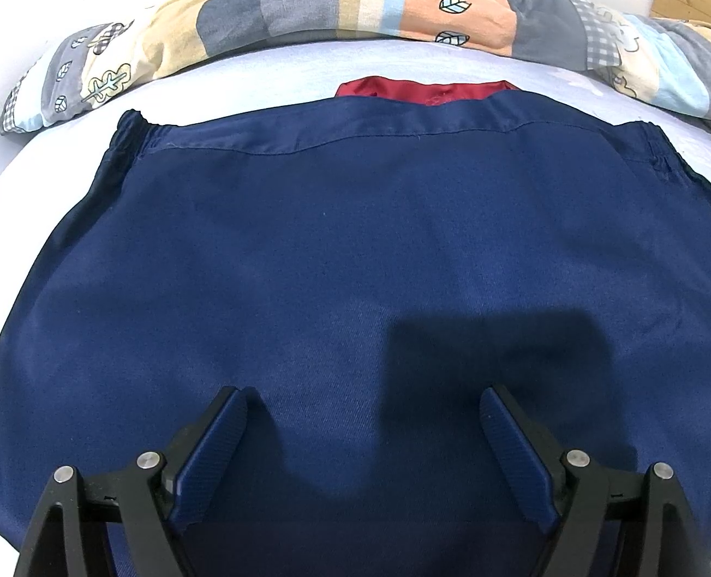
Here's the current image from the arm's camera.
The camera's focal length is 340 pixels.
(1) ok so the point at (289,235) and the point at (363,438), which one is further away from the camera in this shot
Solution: Looks like the point at (289,235).
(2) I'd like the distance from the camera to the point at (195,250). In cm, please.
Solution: Estimated at 15 cm.
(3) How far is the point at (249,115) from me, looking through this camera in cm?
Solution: 21 cm from the camera.
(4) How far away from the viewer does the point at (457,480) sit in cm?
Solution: The point at (457,480) sits about 9 cm away.
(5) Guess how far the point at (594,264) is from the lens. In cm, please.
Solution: I'd estimate 12 cm.
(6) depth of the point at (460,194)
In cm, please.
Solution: Looks like 15 cm.
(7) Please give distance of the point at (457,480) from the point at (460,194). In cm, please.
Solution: Somewhere around 12 cm.
